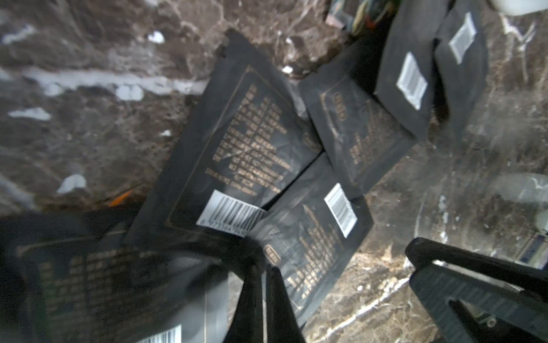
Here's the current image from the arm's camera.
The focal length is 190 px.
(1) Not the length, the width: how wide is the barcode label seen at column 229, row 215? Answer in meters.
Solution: It's about 0.016 meters across.
